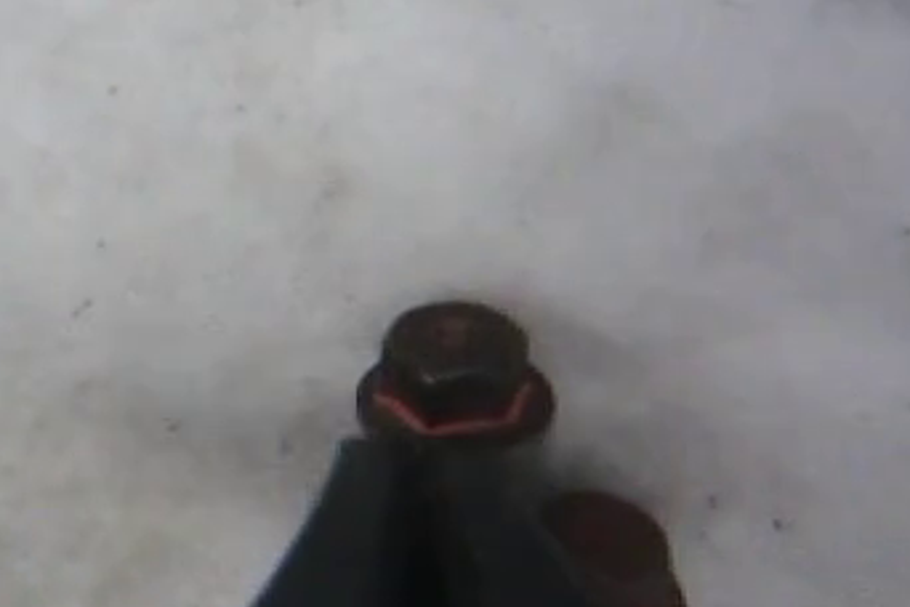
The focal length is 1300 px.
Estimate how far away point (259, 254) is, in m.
0.143
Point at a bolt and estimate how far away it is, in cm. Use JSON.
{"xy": [456, 374], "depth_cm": 13.5}
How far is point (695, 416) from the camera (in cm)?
14.9
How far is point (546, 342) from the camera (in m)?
0.146
